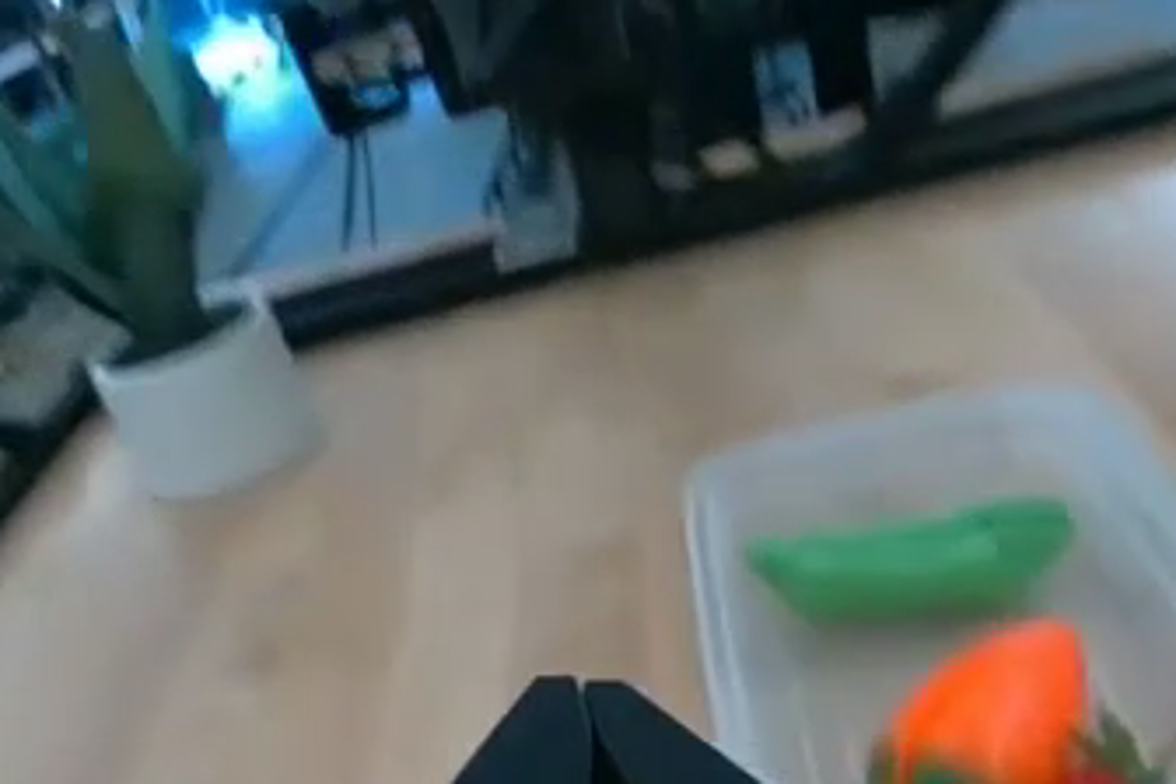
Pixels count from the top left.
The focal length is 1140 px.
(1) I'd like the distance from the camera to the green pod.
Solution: 330 mm.
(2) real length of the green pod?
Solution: 86 mm.
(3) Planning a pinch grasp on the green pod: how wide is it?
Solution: 28 mm.
